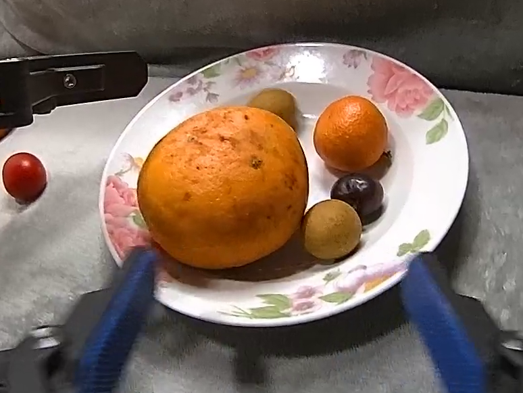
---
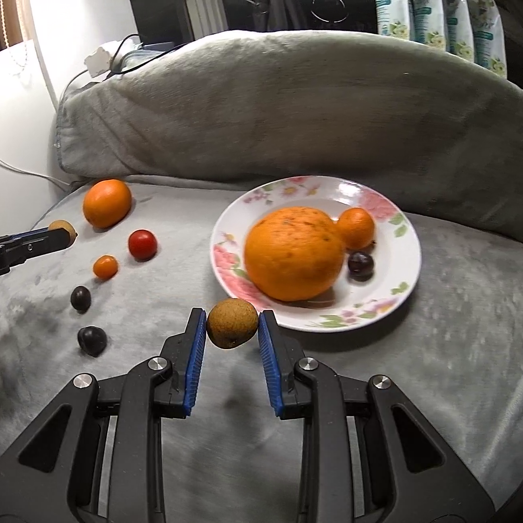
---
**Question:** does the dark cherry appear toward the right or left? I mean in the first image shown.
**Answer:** right

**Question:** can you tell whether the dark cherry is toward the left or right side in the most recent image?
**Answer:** left

